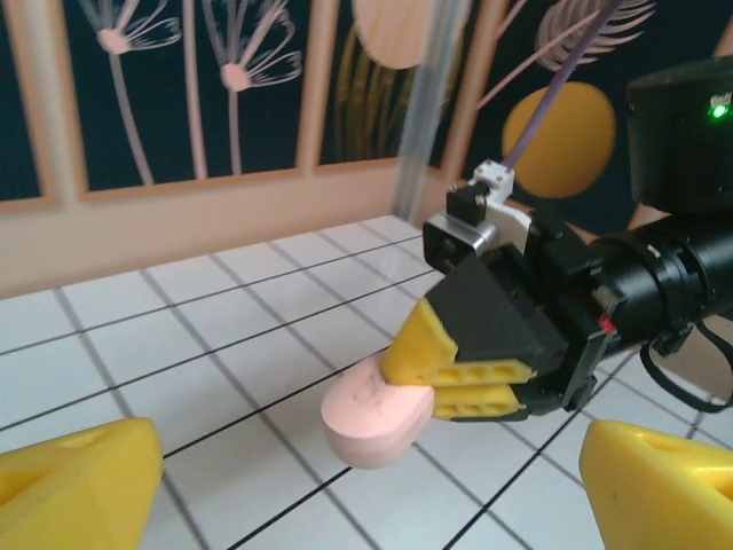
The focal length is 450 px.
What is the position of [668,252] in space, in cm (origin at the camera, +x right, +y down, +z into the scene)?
(14.5, -1.2, 21.4)

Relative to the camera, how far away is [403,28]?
2.480 ft

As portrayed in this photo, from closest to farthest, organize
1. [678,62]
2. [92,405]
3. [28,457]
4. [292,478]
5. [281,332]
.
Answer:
[28,457] < [292,478] < [92,405] < [281,332] < [678,62]

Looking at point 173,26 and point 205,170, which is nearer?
point 173,26

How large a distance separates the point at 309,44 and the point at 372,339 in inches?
16.92

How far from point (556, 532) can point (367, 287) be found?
0.387m

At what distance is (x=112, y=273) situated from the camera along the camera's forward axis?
59.7 cm

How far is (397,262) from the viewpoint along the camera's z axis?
0.753 meters

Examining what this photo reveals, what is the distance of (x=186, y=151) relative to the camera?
0.593m

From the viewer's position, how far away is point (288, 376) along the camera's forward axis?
1.593ft

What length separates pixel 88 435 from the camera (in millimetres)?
80

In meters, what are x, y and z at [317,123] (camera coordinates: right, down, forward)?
(-0.074, -0.246, 0.722)

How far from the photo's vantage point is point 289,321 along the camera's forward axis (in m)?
0.569

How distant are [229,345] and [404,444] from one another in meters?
0.360

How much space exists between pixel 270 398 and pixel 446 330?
307 mm

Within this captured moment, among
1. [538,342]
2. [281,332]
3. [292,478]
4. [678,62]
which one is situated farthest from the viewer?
[678,62]

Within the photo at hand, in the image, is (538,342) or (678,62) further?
(678,62)

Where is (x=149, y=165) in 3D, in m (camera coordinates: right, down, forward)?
(-0.271, -0.141, 0.568)

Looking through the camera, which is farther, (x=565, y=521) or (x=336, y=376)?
(x=336, y=376)

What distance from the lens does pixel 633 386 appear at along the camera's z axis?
574mm

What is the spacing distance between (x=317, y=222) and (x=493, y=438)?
0.499 m

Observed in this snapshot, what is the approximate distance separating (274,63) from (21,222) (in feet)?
1.213

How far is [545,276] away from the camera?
0.205 meters
